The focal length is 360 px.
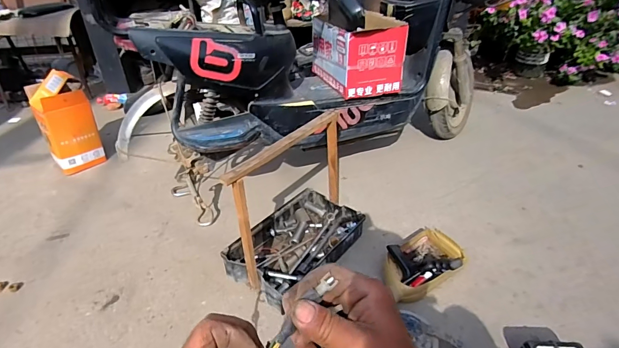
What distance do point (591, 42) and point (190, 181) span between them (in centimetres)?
174.8

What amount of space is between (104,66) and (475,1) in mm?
1674

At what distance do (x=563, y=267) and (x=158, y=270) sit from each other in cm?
110.8

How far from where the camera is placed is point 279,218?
3.620ft

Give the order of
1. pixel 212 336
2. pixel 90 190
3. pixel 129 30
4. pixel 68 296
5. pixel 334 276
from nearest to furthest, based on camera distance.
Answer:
pixel 212 336 < pixel 334 276 < pixel 129 30 < pixel 68 296 < pixel 90 190

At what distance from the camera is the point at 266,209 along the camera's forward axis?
1.203m

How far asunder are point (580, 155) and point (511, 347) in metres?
0.860

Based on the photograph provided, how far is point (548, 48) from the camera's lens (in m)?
1.657

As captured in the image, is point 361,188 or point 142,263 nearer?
point 142,263

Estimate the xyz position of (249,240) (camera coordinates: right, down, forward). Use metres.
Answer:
(-0.140, 0.151, 0.824)

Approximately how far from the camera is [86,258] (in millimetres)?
1020

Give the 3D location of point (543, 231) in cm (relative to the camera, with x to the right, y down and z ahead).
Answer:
(67.7, 16.7, 109.8)

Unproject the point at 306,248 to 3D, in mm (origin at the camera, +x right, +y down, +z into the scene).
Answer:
(-10, 211, 1037)

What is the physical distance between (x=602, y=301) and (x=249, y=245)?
86.6 centimetres

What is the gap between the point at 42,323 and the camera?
0.847 metres

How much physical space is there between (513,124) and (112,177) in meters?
1.682

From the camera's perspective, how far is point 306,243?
1048 millimetres

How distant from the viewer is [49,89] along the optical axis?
1.242 m

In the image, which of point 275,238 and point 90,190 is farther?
point 90,190

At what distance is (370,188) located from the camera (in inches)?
51.42

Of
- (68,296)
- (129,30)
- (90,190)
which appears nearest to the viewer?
(129,30)

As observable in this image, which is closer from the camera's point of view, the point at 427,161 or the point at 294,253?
the point at 294,253

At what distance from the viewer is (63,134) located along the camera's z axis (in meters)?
1.277
